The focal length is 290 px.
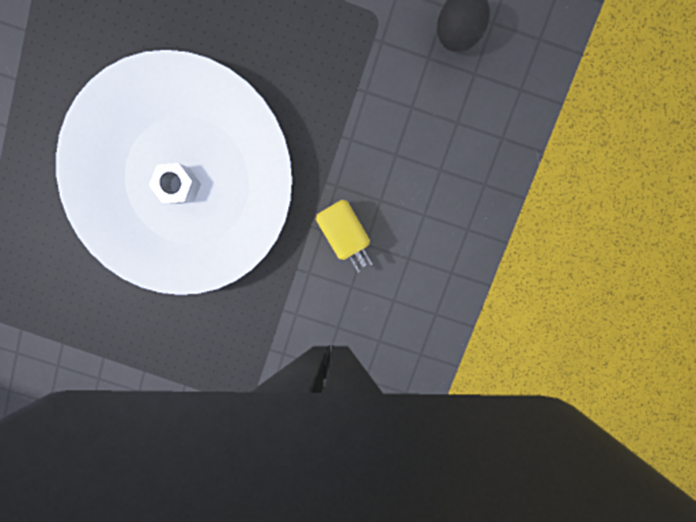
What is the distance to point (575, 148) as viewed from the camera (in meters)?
1.128

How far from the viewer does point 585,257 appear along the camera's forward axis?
1177mm

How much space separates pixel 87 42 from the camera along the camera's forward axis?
262 mm

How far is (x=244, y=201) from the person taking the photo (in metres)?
0.272

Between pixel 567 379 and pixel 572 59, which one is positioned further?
pixel 567 379

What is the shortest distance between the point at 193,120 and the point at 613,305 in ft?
5.148

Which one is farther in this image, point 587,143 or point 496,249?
point 587,143

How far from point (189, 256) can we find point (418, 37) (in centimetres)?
28.4

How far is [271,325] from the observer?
0.291 m

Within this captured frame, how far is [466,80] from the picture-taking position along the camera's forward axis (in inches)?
10.24

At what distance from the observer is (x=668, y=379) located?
1232mm

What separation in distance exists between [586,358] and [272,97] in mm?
1539

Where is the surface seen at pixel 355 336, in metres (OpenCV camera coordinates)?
(0.007, 0.075, 0.291)

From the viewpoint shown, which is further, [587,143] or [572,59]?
[587,143]

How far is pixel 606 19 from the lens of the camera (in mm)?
1071

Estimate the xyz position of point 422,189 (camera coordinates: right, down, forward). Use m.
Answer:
(0.069, -0.066, 0.272)

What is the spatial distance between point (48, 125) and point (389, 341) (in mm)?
379
